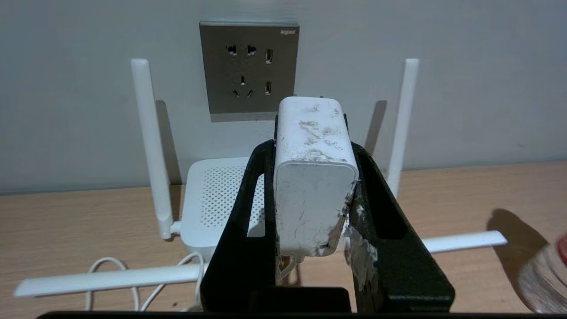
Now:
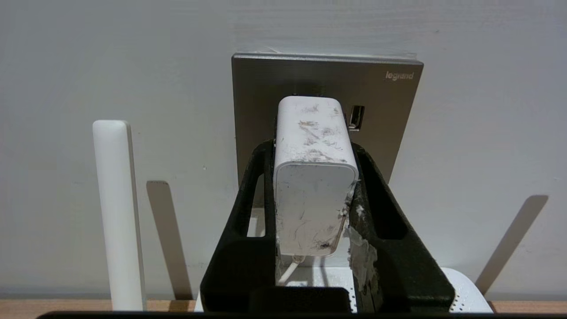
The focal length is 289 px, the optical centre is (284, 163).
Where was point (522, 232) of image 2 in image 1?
[378, 125]
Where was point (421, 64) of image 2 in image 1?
[298, 26]
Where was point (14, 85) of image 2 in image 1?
[70, 45]
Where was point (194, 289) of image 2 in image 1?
[184, 178]
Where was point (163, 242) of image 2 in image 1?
[163, 144]
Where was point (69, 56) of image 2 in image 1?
[103, 26]
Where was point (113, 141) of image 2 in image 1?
[142, 71]
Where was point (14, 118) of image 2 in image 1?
[69, 65]
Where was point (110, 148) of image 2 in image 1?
[141, 74]
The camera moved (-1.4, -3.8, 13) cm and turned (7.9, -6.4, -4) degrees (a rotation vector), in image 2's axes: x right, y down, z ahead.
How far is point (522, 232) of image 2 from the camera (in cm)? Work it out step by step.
Match in image 1: (378, 125)
Lens distortion: small
Corrected for the turn = (378, 125) rotated by (-7.9, 6.4, 4) degrees = (416, 172)
Disparity in x = 416 − 522 = -106 px
Pixels from centre = 416 − 284 = 132 px
Depth = (focal length × move right − pixels from centre × move ahead) / disparity = (289 × (-1.4) − 132 × 13) / (-106) = (-404.6 − 1716) / (-106) = -2120.6 / (-106) = 20.0 cm
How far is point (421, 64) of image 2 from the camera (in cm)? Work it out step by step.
Match in image 1: (298, 26)
Lens distortion: small
Corrected for the turn = (298, 26) rotated by (-7.9, 6.4, 4) degrees = (337, 73)
Disparity in x = 337 − 421 = -84 px
Pixels from centre = 337 − 284 = 53 px
Depth = (focal length × move right − pixels from centre × move ahead) / disparity = (289 × (-1.4) − 53 × 13) / (-84) = (-404.6 − 689) / (-84) = -1093.6 / (-84) = 13.0 cm
